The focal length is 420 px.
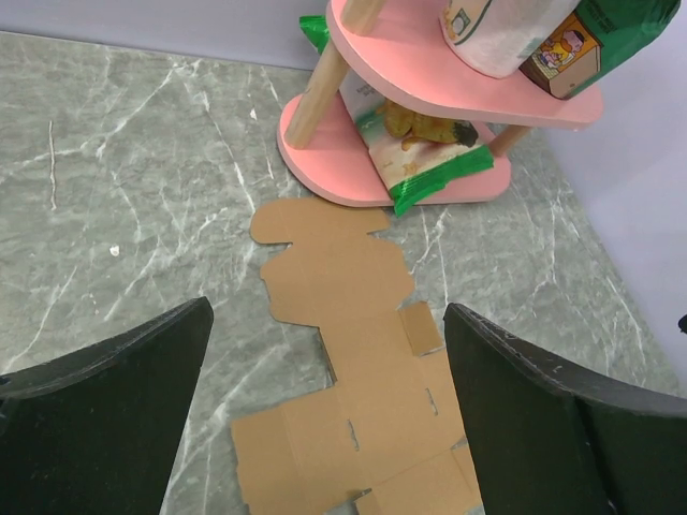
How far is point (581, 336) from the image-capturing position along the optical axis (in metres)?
0.621

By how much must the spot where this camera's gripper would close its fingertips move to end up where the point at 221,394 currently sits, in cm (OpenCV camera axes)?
(-10.3, 10.4, 23.0)

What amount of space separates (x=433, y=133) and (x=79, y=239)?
400mm

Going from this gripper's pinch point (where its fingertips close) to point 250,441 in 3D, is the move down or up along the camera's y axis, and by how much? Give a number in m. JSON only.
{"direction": "down", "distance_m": 0.144}

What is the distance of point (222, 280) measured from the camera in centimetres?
42.7

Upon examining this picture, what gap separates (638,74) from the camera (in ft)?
2.357

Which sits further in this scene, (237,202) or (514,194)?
(514,194)

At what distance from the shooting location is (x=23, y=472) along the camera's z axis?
0.065 m

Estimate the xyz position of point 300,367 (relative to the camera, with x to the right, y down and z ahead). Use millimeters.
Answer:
(-42, 108, 421)

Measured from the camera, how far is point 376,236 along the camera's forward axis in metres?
0.538

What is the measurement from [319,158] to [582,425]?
18.91 inches

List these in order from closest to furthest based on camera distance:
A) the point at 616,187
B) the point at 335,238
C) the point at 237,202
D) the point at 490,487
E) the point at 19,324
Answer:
the point at 490,487 < the point at 19,324 < the point at 237,202 < the point at 335,238 < the point at 616,187

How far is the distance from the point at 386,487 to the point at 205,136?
0.429 meters

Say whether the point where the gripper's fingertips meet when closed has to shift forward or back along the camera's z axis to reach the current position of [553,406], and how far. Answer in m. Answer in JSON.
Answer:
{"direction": "back", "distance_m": 0.077}

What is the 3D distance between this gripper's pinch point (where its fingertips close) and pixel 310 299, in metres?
0.312

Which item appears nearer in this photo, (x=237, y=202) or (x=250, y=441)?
(x=250, y=441)

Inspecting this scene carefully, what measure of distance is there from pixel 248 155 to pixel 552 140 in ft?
2.187

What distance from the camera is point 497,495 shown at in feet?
0.322

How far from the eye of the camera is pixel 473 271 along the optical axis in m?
0.584

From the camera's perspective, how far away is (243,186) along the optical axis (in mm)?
487

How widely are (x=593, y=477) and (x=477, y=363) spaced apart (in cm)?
5.1

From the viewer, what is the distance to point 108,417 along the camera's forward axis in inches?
3.41

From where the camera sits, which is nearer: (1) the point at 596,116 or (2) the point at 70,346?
(2) the point at 70,346

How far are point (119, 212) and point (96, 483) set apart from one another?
38.3cm

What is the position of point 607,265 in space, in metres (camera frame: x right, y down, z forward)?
(0.466, 0.009, 0.733)

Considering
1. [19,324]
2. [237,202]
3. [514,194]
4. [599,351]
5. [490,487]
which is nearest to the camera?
[490,487]

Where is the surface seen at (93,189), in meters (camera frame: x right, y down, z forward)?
(-0.246, -0.070, 0.412)
